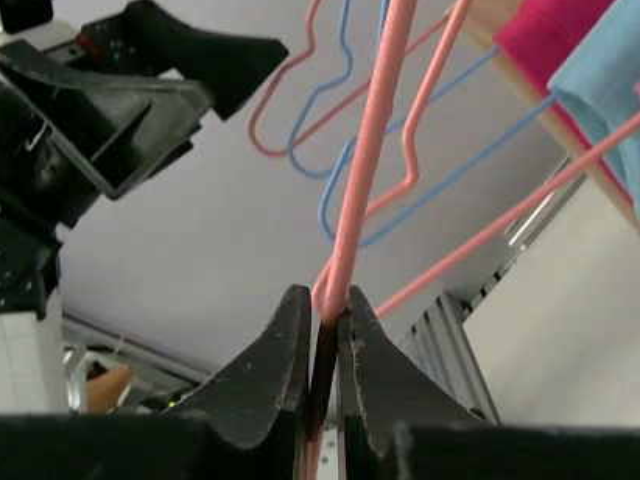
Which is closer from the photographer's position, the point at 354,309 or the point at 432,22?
the point at 354,309

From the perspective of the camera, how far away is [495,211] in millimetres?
799

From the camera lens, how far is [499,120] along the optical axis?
2.393ft

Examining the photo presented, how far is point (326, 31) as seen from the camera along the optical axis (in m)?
0.67

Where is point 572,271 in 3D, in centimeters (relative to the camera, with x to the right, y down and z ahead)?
(27.4, 3.5, 65.4)

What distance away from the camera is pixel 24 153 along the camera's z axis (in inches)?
16.16

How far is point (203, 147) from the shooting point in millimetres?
729

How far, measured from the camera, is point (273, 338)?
0.350 feet

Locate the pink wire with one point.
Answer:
(374,114)

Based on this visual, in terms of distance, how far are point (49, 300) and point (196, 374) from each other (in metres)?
0.46

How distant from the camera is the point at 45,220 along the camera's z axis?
438 mm

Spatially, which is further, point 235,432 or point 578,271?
point 578,271

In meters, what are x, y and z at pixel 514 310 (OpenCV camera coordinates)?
(0.231, 0.084, 0.717)

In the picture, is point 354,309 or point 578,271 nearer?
point 354,309

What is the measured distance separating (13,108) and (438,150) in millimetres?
492

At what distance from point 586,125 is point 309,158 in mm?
458

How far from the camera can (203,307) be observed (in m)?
0.86

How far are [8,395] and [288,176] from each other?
40.3cm
